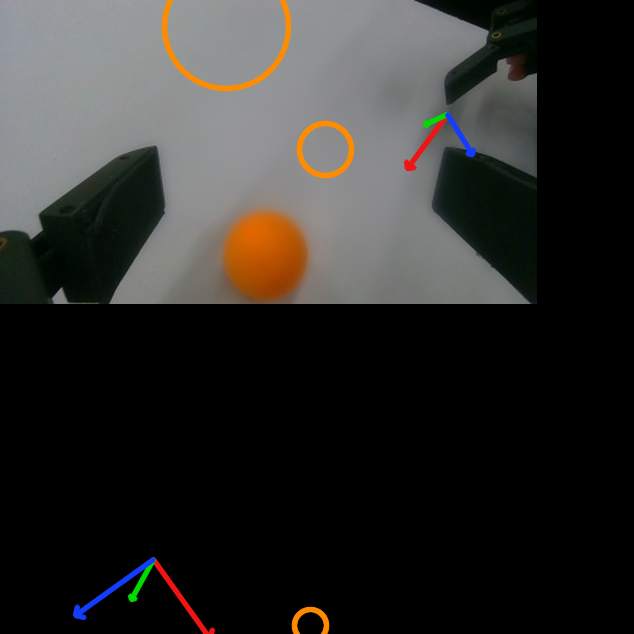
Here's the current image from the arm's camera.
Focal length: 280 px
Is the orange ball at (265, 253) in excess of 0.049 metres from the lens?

yes

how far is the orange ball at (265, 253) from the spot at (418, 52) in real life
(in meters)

0.276

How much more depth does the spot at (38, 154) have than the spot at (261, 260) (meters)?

0.046

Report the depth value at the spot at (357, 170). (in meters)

0.194

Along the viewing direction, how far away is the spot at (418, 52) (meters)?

0.287

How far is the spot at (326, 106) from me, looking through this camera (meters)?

0.223

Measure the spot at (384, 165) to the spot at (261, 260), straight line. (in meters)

0.126

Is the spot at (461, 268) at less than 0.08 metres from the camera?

no

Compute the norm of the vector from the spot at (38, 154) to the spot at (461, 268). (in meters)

0.264

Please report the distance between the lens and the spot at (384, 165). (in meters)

0.200

